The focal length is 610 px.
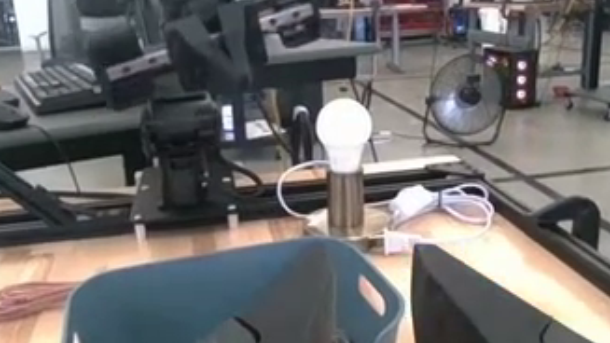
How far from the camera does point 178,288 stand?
1.500 feet

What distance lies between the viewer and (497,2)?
431.5cm

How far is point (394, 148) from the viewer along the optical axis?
3403 mm

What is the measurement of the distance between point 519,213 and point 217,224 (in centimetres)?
33.7

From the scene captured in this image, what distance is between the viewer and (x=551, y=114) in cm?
438.7

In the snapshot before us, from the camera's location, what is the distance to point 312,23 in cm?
49.4

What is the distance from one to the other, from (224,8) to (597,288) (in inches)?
15.56

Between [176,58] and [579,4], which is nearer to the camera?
[176,58]

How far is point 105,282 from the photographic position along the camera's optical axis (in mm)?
437

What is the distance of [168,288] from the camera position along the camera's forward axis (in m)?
0.455

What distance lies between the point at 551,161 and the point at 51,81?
2903 millimetres

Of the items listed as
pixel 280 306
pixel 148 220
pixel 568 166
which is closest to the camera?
pixel 280 306

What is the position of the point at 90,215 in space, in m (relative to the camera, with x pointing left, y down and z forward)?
(0.245, 0.050, 0.700)

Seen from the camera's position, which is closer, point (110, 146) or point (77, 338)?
point (77, 338)

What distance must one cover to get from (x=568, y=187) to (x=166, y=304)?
290.4cm

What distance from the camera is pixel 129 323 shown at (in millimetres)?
450

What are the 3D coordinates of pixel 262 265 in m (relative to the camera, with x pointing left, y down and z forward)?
(0.033, 0.072, 0.471)

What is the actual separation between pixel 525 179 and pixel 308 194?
266.1 centimetres

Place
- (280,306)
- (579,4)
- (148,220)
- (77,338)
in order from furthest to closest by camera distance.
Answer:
(579,4)
(148,220)
(77,338)
(280,306)

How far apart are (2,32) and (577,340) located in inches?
186.16

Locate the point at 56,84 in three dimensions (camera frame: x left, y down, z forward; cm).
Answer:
(45.7, -16.0, 112.3)

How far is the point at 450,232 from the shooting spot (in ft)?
2.137

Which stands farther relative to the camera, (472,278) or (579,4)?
(579,4)
